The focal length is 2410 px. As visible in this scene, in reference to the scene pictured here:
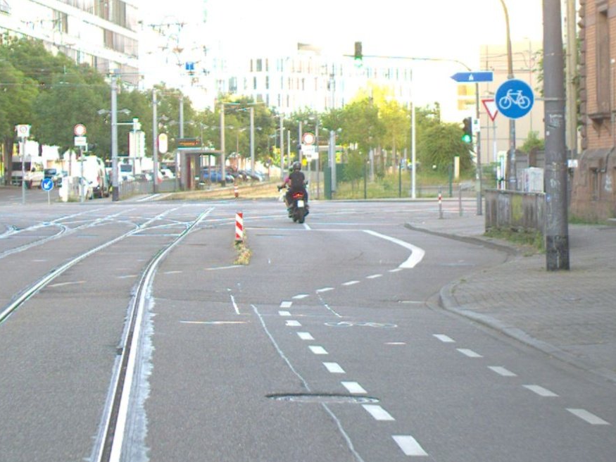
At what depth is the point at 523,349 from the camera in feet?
73.4

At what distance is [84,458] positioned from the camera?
498 inches

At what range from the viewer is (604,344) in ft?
75.0

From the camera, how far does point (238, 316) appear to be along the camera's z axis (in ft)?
86.0

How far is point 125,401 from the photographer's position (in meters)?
16.1

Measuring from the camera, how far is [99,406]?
15.6 metres

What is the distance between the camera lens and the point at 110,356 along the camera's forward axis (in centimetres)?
1967
